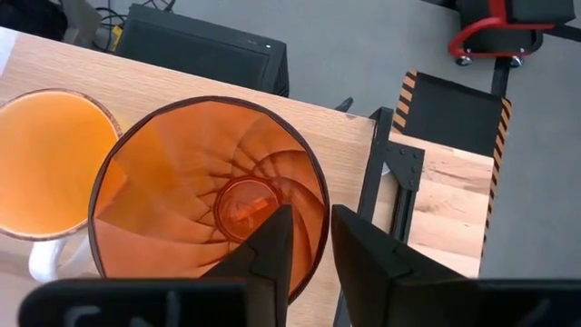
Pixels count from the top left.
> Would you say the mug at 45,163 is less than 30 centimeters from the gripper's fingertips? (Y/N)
Y
